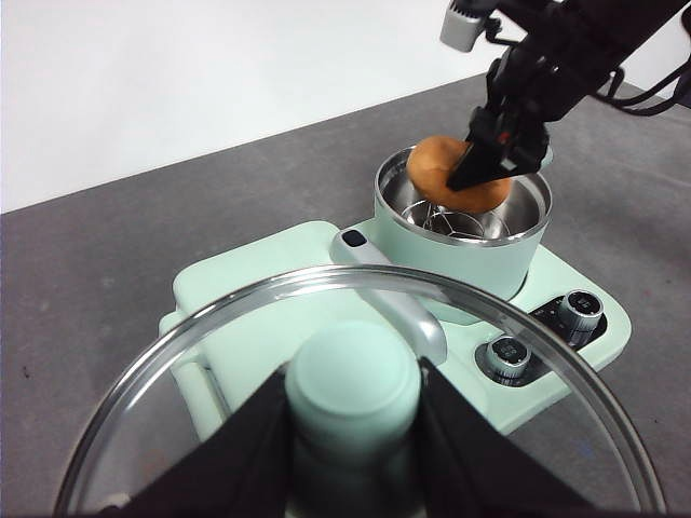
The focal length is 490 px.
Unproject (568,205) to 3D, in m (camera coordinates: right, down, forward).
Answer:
(0.287, -0.072, 0.657)

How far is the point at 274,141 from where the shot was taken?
0.772 m

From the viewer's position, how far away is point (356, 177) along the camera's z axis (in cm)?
69.8

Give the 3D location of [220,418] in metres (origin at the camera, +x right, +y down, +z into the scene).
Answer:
(-0.095, 0.114, 0.353)

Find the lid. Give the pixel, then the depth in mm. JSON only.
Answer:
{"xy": [217, 313], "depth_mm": 181}

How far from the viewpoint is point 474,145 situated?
40.2 cm

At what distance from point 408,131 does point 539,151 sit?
1.429ft

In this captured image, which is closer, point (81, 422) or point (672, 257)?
point (81, 422)

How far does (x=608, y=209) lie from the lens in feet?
2.137

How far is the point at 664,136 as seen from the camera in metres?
0.790

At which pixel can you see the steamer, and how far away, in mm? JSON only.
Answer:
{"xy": [464, 260], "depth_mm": 402}

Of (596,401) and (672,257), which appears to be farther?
(672,257)

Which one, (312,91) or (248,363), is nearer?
(248,363)

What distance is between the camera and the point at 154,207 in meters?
0.651

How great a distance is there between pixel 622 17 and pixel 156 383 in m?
0.323

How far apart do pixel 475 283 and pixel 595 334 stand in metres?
0.116

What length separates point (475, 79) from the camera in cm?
93.8

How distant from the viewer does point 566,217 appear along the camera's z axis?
0.640 meters

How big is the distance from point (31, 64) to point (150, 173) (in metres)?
0.195
